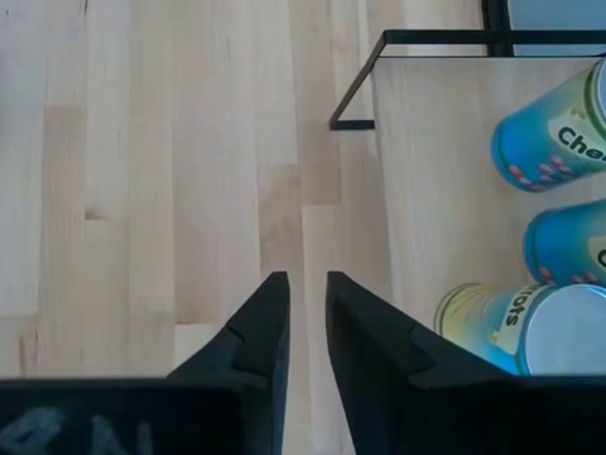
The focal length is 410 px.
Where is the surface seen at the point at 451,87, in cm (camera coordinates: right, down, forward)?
(11.9, -11.3, 34.2)

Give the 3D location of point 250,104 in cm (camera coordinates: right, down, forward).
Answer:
(-6.1, -14.1, 46.8)

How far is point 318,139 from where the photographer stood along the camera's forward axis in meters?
0.474

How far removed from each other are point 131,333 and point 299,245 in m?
0.201

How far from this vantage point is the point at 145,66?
0.455 meters

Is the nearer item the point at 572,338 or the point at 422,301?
the point at 572,338

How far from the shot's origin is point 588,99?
0.252 meters

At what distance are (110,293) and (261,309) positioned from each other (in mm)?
393

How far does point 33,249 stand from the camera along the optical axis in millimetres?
410

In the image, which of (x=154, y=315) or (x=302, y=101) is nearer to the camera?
(x=154, y=315)

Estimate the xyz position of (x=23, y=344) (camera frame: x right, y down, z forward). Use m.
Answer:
(-0.288, 0.121, 0.397)

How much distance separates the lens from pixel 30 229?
41.2cm

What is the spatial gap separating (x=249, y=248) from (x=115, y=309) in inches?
6.09

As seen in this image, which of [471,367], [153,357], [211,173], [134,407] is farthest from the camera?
[211,173]

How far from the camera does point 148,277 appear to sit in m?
0.425

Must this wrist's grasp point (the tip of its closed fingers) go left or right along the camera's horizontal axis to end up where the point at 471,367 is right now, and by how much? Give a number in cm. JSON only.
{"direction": "right", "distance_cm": 2.4}

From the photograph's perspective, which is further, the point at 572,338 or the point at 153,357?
the point at 153,357

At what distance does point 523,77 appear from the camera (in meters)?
0.351

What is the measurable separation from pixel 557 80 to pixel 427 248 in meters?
0.180

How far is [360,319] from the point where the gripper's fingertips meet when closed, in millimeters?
33

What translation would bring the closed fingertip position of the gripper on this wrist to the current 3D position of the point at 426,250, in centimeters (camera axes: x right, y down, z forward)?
(9.2, -0.1, 21.1)

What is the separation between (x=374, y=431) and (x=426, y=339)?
0.019m

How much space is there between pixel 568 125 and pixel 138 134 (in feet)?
1.285

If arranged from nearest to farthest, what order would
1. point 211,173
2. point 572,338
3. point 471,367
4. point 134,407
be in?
1. point 134,407
2. point 471,367
3. point 572,338
4. point 211,173

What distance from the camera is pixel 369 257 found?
0.464 meters

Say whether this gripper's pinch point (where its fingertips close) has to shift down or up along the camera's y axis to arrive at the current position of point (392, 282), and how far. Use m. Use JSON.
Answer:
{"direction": "down", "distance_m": 0.023}

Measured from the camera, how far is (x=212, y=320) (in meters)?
0.429
